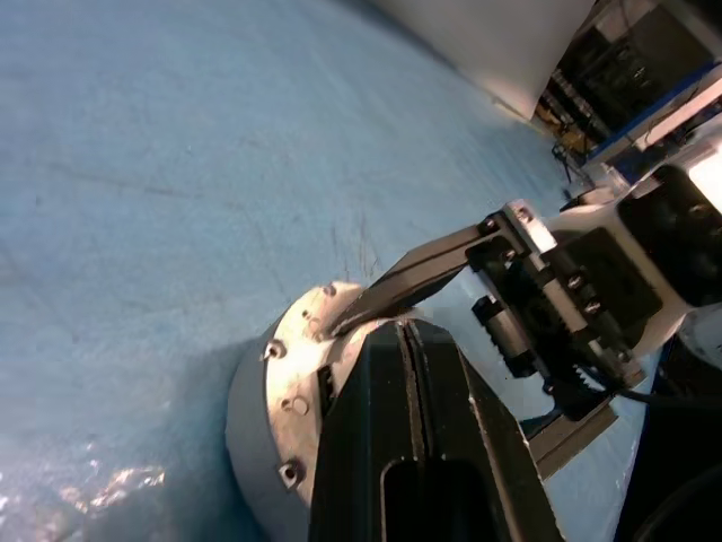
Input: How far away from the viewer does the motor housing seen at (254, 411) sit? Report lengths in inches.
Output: From the viewpoint of this photo, the motor housing seen at (254, 411) is 5.1 in away.
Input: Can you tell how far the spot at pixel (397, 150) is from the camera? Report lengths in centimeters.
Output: The depth of the spot at pixel (397, 150) is 38.6 cm.
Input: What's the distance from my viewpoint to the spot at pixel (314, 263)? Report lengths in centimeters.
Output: Measured from the camera, the spot at pixel (314, 263) is 22.7 cm away.
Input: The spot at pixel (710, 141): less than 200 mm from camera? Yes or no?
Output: Yes.
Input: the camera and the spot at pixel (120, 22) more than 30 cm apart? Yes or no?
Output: No.
